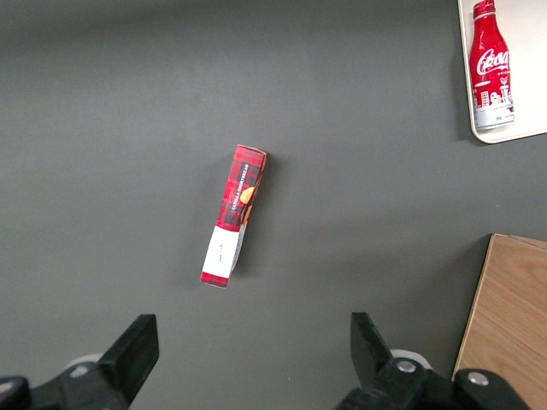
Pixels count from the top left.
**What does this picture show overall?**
It shows a grey surface seen from a gripper's camera, with a red and white carton near the middle, a Coca-Cola bottle on a pale tray at the top right, and a wooden object at the lower right.

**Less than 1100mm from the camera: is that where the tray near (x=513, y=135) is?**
yes

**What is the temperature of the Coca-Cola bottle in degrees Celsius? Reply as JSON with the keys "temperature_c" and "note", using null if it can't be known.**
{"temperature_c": null, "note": "The bottle's temperature can't be told from a photo."}

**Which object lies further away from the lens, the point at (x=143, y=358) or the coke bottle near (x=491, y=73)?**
the coke bottle near (x=491, y=73)

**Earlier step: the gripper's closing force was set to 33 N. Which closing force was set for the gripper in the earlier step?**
The gripper's closing force was set to 33 N.

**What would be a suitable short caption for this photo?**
A red plaid box lies on a grey surface in front of a black gripper.

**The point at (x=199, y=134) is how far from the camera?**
544mm

